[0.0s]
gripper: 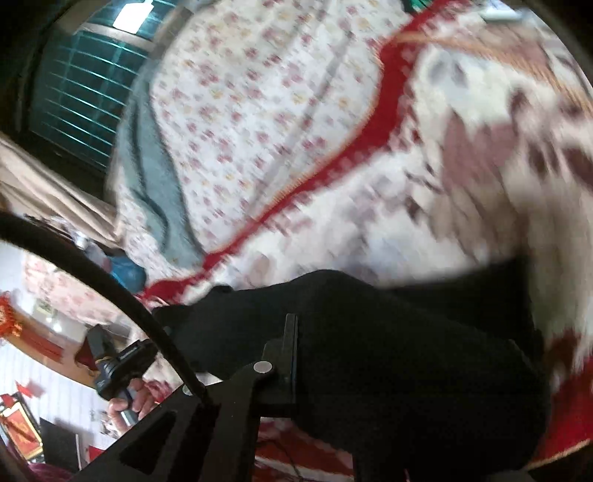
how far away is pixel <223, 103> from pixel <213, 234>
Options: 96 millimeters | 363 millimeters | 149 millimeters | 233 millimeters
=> 363 millimeters
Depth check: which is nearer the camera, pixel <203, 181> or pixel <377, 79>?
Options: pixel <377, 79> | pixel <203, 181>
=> pixel <377, 79>
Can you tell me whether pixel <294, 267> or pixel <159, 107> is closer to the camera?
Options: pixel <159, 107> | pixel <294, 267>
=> pixel <294, 267>
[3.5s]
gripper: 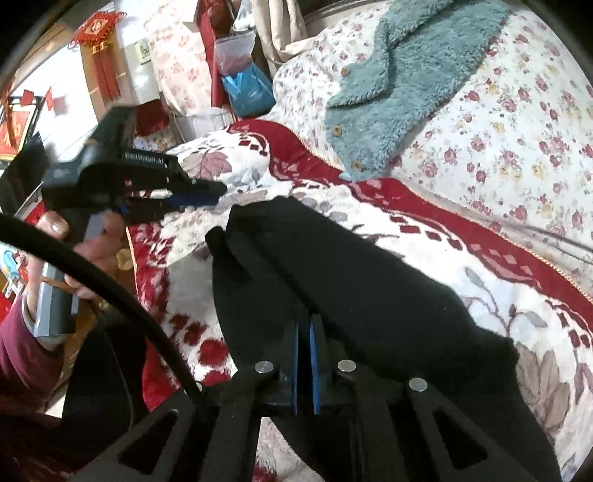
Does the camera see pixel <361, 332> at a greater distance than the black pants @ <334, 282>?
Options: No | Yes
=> No
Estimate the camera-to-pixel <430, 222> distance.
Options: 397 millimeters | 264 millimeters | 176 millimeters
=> 264 millimeters
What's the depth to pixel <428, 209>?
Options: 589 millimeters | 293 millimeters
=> 293 millimeters
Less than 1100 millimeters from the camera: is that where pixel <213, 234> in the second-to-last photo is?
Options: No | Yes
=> Yes
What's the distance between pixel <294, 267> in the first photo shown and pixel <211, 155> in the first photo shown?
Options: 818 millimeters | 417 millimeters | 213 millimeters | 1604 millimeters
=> 417 millimeters
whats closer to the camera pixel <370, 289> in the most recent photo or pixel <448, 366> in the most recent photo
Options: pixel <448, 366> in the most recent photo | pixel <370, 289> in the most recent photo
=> pixel <448, 366> in the most recent photo
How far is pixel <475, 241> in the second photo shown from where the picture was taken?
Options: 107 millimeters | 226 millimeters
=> 226 millimeters
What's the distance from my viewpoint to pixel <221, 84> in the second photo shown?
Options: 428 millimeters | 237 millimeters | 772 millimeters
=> 772 millimeters
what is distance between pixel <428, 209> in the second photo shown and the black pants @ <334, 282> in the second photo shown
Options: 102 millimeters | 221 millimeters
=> 221 millimeters
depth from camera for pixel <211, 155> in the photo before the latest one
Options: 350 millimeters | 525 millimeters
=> 525 millimeters
